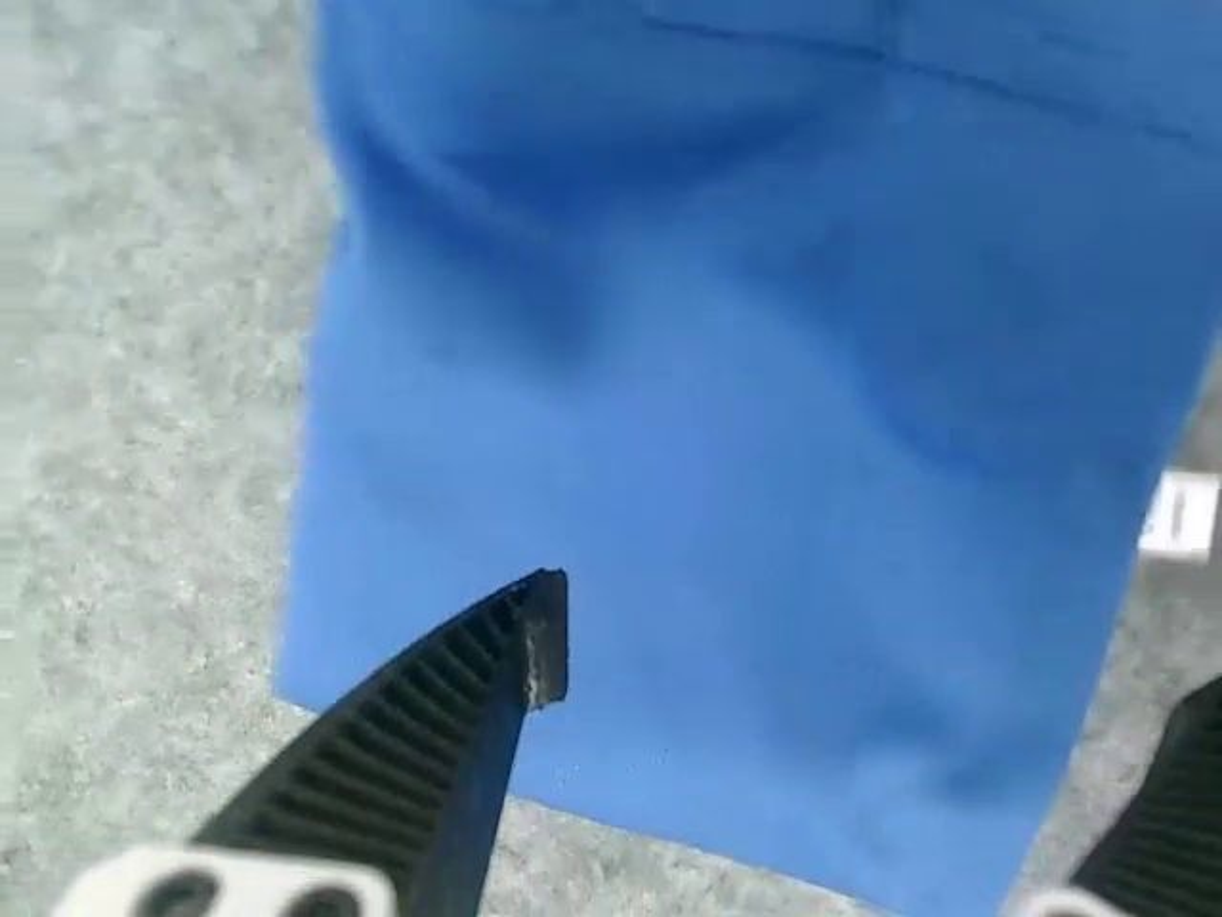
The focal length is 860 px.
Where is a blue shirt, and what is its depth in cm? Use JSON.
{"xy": [726, 381], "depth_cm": 16.4}
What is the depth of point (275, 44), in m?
0.156
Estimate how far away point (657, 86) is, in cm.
14.9
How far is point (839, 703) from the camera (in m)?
0.183
